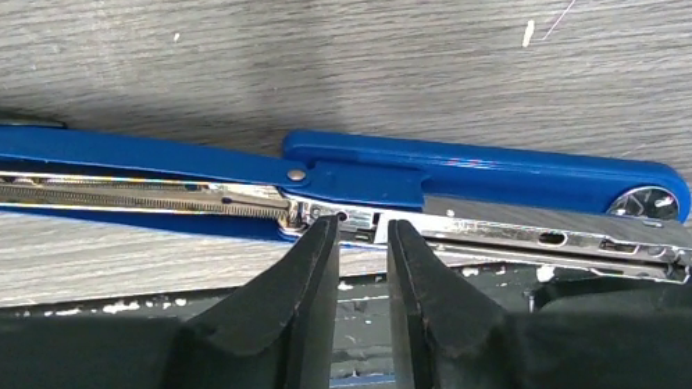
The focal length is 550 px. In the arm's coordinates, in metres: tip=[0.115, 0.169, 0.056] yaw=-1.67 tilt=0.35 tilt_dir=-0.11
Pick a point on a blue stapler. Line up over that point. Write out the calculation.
Blue stapler: pixel (598, 216)
Spot straight below the gripper: (363, 168)
Gap right in the picture ≈ 0.081 m
Gap up in the picture ≈ -0.019 m
Picture right, in the arm's axes = (cos(yaw), sin(yaw)) = (cos(-1.67), sin(-1.67)) = (-0.099, -0.995)
Picture up, in the arm's axes = (-sin(yaw), cos(yaw)) = (0.995, -0.099)
Move = gap right × picture right + gap up × picture up = 0.081 × (-0.099, -0.995) + (-0.019) × (0.995, -0.099) = (-0.027, -0.079) m
New position = tip + move = (0.115, 0.169) + (-0.027, -0.079) = (0.088, 0.090) m
Length of the move = √((-0.027)² + (-0.079)²) = 0.083 m
Lined up to begin with (within 0.02 m)? 0.083 ≥ 0.02, so no
